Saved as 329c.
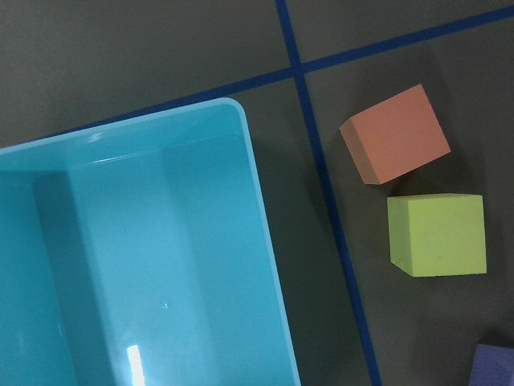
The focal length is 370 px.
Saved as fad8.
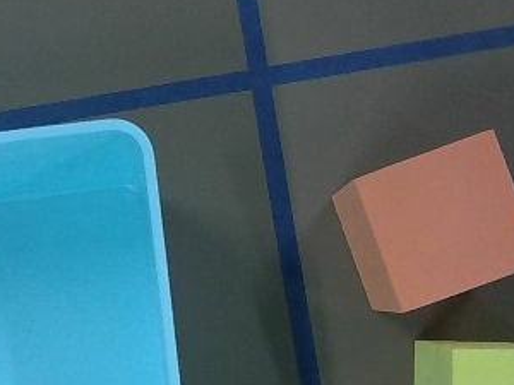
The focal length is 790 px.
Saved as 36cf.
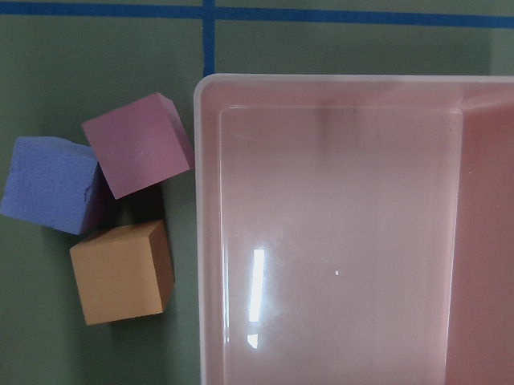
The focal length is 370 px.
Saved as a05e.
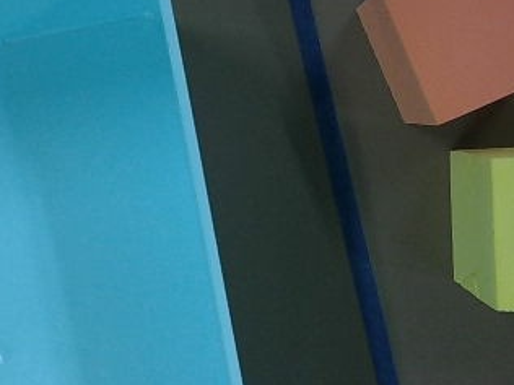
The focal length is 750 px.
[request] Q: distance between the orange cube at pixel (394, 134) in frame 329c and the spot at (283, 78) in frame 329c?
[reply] Around 121mm, point to point.
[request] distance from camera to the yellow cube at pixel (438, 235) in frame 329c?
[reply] Its depth is about 305mm.
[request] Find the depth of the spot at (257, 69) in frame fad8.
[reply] Around 404mm.
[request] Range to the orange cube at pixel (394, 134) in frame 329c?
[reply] Roughly 303mm.
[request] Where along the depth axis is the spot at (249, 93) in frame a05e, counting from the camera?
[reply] The spot at (249, 93) in frame a05e sits about 362mm away.
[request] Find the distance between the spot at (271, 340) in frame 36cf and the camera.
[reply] Estimated at 358mm.
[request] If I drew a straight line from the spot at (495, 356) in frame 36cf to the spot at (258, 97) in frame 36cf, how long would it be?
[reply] Best guess: 292mm.
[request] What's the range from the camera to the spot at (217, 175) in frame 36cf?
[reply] It's 323mm away.
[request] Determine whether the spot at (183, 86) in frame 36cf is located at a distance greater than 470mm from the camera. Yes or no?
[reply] no
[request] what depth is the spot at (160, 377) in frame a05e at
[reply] It's 374mm away.
